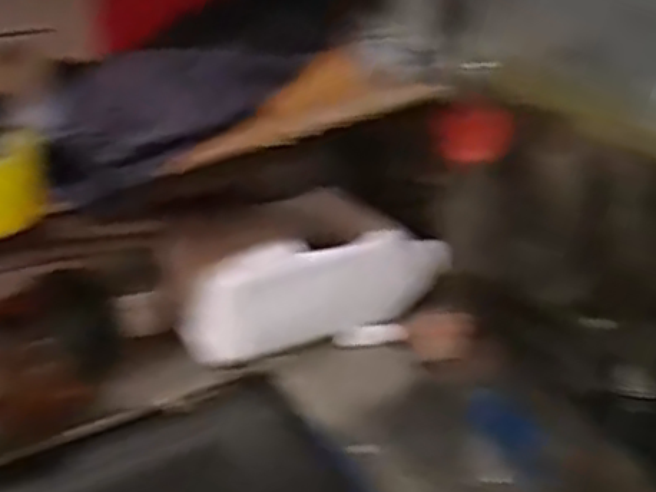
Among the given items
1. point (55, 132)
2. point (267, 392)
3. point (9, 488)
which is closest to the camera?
point (55, 132)

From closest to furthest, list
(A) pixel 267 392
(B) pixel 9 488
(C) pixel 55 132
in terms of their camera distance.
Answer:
(C) pixel 55 132, (B) pixel 9 488, (A) pixel 267 392

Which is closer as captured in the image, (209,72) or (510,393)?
(209,72)

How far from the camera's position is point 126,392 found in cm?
94.9

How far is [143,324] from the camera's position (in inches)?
40.20

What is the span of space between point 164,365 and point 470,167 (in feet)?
1.316

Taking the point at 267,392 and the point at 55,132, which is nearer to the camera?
the point at 55,132

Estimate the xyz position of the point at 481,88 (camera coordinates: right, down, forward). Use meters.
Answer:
(0.151, -0.154, 0.864)

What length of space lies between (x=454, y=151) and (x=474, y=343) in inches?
9.68

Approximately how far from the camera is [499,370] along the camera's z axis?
1038 mm

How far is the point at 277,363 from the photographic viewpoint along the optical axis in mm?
976

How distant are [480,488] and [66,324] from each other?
1.611 feet

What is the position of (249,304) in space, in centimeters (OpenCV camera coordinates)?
(-8.1, 6.1, 92.2)

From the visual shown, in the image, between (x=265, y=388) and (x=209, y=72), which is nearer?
(x=209, y=72)

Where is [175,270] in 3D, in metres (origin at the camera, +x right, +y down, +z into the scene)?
(-0.177, 0.028, 1.028)

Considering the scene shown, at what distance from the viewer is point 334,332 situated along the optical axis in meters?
0.998

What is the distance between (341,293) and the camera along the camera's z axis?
0.976m

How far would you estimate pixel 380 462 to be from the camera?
861 millimetres

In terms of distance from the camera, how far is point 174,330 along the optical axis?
3.378ft

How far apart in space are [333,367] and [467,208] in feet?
0.762

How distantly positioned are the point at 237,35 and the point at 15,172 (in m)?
0.381

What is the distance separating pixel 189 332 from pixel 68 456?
19.0 cm

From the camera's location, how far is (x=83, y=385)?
3.191 feet
